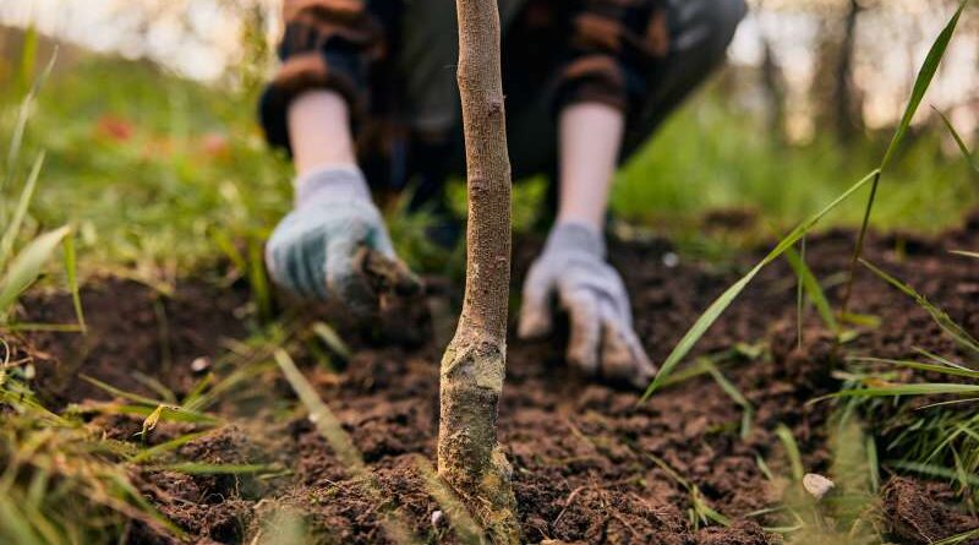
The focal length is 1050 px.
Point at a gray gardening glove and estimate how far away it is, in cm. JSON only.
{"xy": [585, 306], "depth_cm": 103.0}
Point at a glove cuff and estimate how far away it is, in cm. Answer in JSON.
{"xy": [332, 186], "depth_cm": 103.2}
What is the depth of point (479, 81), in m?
0.71
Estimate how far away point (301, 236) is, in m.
0.98
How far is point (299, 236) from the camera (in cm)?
98.3
